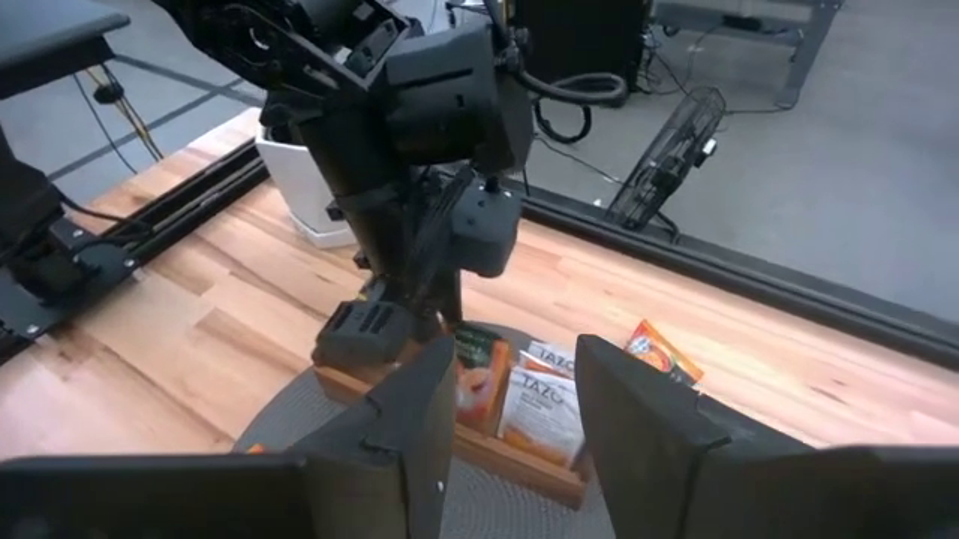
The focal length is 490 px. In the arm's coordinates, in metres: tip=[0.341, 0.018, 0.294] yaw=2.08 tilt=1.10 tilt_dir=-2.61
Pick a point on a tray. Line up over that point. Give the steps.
Tray: pixel (523, 458)
Spot straight below the gripper: below the image
Gap right in the image ≈ 0.011 m
Gap up in the image ≈ 0.080 m
Image right, in the arm's axes = (cos(yaw), sin(yaw)) = (cos(2.08), sin(2.08)) = (-0.487, 0.873)
Image up, in the arm's axes = (-sin(yaw), cos(yaw)) = (-0.873, -0.487)
Move = gap right * image right + gap up * image up = 0.011 * (-0.487, 0.873) + 0.080 * (-0.873, -0.487) = (-0.075, -0.029) m
Target = tip + move = (0.341, 0.018) + (-0.075, -0.029) = (0.266, -0.011) m
Length of the move = sqrt((-0.075)^2 + (-0.029)^2) = 0.080 m
Lined up already (within 0.02 m)? 0.080 >= 0.02, so no
